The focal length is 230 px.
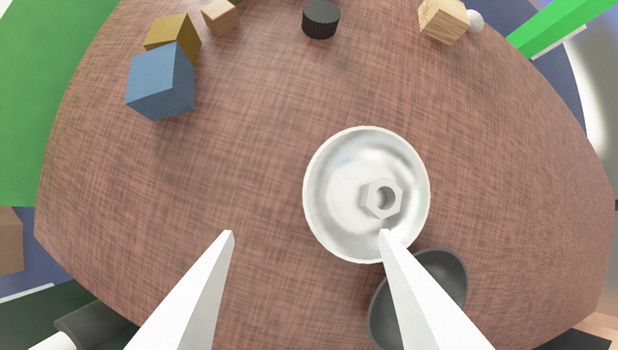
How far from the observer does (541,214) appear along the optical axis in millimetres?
231

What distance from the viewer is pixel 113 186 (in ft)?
0.59

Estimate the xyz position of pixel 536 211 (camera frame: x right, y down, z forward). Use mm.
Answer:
(369, 60, 230)

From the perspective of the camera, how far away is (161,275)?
0.18 m

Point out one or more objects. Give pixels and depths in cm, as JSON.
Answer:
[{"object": "nut", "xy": [391, 199], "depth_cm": 19.1}, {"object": "bowl", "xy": [344, 188], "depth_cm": 19.8}, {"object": "cube", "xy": [443, 20], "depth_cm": 19.9}, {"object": "cap", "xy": [320, 19], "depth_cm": 19.0}, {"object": "block", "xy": [161, 83], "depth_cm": 14.6}]

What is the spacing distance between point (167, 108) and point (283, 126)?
0.11m

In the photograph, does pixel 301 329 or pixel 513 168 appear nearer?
pixel 301 329

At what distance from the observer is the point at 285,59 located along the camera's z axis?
0.21 meters

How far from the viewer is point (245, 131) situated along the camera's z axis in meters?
0.20

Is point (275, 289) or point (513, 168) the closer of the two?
point (275, 289)

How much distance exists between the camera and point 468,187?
0.711 feet

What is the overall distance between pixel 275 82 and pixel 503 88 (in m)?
0.35

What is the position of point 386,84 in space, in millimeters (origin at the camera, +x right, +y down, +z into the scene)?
(83, -97, 219)

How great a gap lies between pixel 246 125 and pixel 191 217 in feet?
0.33

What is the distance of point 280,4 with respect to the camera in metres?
0.22

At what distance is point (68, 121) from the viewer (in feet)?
0.58

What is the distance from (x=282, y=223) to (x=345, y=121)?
112 millimetres
